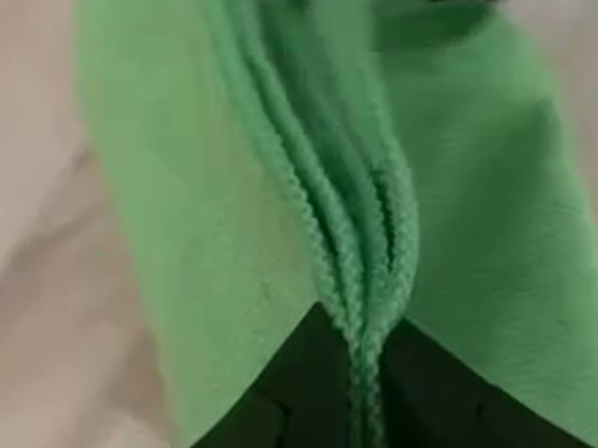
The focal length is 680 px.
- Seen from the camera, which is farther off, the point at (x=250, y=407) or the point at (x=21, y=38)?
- the point at (x=21, y=38)
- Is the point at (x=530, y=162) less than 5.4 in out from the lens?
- no
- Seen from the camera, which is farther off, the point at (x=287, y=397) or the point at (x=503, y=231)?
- the point at (x=503, y=231)
